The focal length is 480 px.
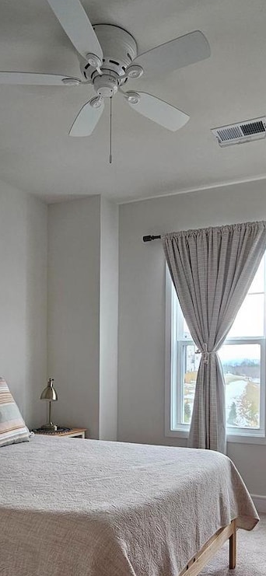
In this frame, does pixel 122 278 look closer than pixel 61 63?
No

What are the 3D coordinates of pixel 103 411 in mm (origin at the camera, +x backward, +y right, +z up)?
(-4315, -272, -1163)

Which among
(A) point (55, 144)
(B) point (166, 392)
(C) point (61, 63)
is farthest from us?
(B) point (166, 392)

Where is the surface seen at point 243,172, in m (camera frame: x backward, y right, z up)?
(-4.06, 0.90, 0.91)

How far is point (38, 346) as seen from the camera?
177 inches

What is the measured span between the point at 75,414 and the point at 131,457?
1.81 metres

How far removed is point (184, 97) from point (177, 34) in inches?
20.4

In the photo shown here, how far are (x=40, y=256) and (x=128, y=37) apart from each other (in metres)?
2.54

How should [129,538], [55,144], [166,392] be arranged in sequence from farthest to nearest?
[166,392] > [55,144] > [129,538]

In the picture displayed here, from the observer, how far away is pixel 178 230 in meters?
4.49

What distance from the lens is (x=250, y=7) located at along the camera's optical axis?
2297 mm

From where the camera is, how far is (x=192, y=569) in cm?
205

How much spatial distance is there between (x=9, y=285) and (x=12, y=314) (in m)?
0.25

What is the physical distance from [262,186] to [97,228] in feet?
4.91

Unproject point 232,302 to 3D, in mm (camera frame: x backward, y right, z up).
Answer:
(-4020, 844, -143)

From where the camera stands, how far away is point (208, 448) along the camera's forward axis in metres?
3.84

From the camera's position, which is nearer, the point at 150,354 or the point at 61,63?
the point at 61,63

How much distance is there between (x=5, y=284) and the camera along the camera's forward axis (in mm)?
4199

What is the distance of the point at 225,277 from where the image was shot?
4.09m

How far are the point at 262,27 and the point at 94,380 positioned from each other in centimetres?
294

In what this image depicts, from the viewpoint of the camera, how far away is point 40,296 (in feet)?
15.1

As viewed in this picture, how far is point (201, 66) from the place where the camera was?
2693 mm

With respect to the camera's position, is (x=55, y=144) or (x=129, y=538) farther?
(x=55, y=144)
